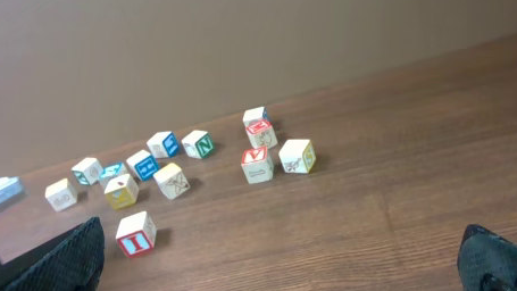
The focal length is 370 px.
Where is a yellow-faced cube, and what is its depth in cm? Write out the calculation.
Location: (122, 189)
Edge pixels: (107, 199), (135, 185)
Apparent size = √((135 − 107)² + (199 − 185)²) = 31 px
Physical size ≈ 3.9 cm
Distance from the camera = focal length × physical size / apparent size = 370 × 3.9 / 31 = 46.5 cm
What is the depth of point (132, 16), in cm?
57.4
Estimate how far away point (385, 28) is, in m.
0.597
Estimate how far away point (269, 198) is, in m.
0.413
